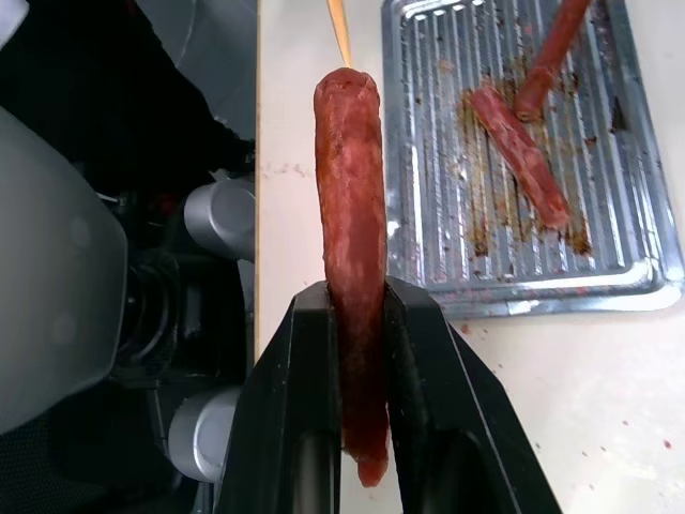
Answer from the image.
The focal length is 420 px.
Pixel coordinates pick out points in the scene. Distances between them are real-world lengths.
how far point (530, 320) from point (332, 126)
Around 178 millimeters

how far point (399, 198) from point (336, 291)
Around 172 millimeters

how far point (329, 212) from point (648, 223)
Around 193 millimeters

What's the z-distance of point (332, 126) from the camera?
Around 93 millimeters

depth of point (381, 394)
Around 84 millimeters

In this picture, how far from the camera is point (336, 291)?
Around 85 millimeters

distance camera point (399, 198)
Around 248 millimeters

